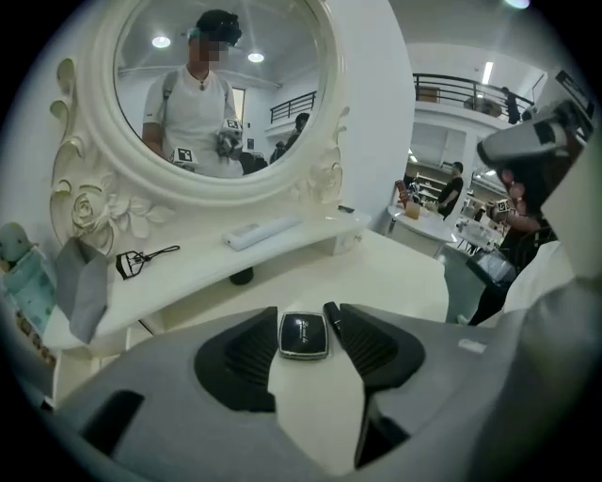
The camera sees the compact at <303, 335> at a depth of 169mm.
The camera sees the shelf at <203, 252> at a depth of 188mm.
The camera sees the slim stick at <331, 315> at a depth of 200mm.
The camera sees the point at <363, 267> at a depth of 344mm.
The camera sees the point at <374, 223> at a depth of 986mm.
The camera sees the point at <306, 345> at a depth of 157mm.
